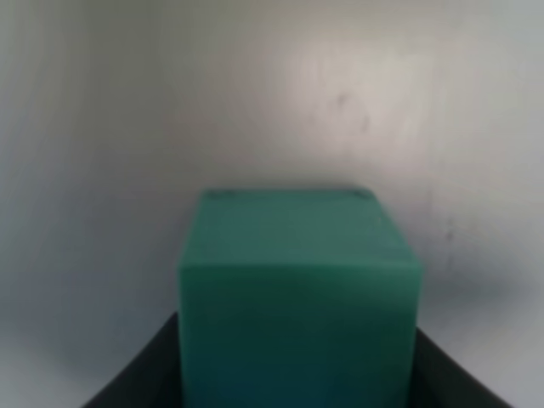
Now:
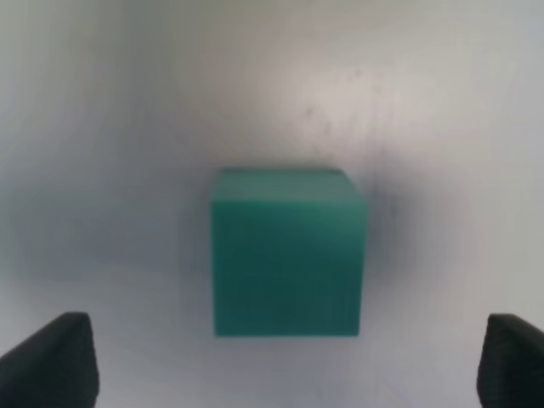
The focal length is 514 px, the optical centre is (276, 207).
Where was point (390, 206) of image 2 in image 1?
[446, 229]
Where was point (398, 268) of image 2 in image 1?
[452, 308]
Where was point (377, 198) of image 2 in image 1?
[429, 219]
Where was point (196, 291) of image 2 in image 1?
hidden
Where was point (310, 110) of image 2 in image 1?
[340, 101]
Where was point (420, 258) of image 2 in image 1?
[482, 296]
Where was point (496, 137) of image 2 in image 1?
out of view
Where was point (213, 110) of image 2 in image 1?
[203, 102]
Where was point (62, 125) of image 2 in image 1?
out of view
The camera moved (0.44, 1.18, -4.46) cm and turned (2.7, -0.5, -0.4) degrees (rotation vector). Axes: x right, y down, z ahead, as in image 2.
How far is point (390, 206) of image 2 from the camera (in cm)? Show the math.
Same point in image 1: (446, 229)
Lens distortion: small
Corrected for the turn = (446, 229) rotated by (-2.7, 0.5, 0.4) degrees = (451, 255)
Disparity in x = 451 - 390 = 61 px
Pixels from centre = 451 - 276 = 175 px
Depth = (focal length * move right - pixels from centre * move ahead) / disparity = (514 * 0.44 - 175 * (-4.46)) / 61 = (226.16 - (-780.5)) / 61 = 1006.66 / 61 = 16.5 cm
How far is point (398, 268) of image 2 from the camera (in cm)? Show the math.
Same point in image 1: (452, 308)
Lens distortion: small
Corrected for the turn = (452, 308) rotated by (-2.7, 0.5, 0.4) degrees = (458, 335)
Disparity in y = 335 - 268 = 67 px
Pixels from centre = 335 - 207 = 128 px
Depth = (focal length * move down - pixels from centre * move ahead) / disparity = (514 * 1.18 - 128 * (-4.46)) / 67 = (606.52 - (-570.88)) / 67 = 1177.4 / 67 = 17.6 cm
